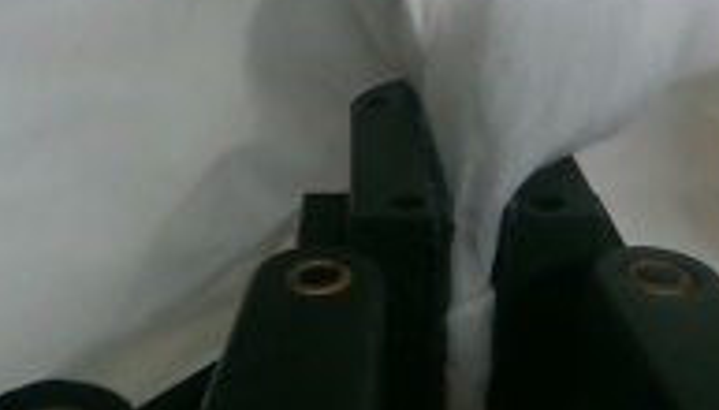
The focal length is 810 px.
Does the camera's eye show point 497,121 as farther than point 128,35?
No

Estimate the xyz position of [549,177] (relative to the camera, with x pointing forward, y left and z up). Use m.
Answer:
(0.090, -0.021, 0.003)

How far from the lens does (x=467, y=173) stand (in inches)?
3.56

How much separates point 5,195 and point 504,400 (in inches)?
5.17

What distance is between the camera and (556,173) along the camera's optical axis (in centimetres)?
9.0

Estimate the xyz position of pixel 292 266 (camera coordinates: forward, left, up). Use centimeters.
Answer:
(7.7, 0.6, -0.6)

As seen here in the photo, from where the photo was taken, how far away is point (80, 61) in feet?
0.61

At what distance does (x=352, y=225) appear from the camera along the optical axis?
0.08 m

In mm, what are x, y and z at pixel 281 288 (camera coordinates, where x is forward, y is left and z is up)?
(74, 7, -7)

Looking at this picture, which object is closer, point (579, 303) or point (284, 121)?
point (579, 303)

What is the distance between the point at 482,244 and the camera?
8.7 cm

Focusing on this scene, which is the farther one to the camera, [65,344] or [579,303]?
[65,344]

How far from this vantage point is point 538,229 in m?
0.08

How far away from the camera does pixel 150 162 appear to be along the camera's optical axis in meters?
0.18

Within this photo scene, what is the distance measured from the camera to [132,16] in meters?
0.19

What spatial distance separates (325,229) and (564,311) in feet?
0.09

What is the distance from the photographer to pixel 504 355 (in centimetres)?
8.5

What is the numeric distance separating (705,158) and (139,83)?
12.9 centimetres

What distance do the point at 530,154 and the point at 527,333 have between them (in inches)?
0.79

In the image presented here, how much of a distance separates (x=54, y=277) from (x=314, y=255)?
114mm

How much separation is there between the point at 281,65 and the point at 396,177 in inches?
4.17
